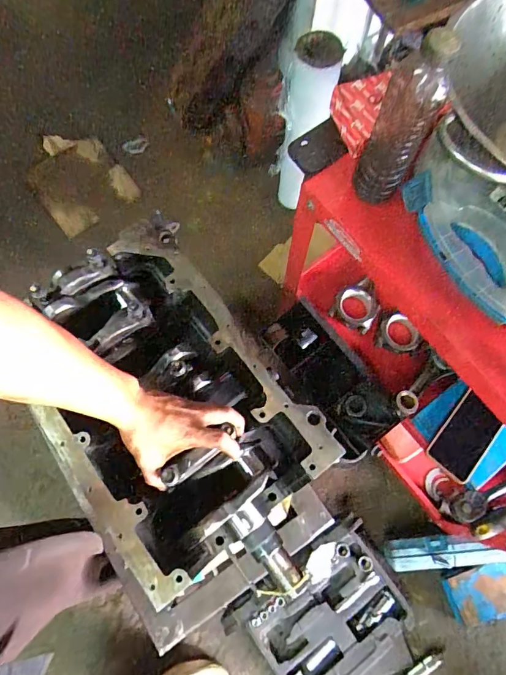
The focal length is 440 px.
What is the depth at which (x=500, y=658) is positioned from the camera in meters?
1.02

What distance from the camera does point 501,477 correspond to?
0.77 meters

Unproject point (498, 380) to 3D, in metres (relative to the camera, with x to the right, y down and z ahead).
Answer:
(0.292, 0.051, 0.522)

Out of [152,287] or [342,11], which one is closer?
[152,287]

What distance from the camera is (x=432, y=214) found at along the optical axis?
526mm

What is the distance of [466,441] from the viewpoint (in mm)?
748

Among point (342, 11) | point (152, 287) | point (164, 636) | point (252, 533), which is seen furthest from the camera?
point (342, 11)

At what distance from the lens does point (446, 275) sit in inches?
20.54

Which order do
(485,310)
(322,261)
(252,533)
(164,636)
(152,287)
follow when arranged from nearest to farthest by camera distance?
(485,310) < (252,533) < (152,287) < (164,636) < (322,261)

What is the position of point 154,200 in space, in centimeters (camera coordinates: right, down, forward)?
(-33.2, -46.0, 147.2)

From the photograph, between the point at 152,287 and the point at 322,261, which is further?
the point at 322,261

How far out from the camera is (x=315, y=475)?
545mm

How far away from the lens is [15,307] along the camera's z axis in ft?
1.18

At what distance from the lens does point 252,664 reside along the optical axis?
1026 mm

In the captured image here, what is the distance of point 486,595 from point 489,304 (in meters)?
0.86

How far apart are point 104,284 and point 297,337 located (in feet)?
1.27

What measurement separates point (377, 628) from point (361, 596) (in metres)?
0.07

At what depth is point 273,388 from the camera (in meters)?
0.58

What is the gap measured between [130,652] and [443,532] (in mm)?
786

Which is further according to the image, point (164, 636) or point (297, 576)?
point (164, 636)

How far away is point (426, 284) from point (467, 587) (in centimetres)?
86.5

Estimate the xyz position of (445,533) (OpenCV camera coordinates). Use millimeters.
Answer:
(449, 458, 1024)

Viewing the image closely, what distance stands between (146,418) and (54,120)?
129.0cm
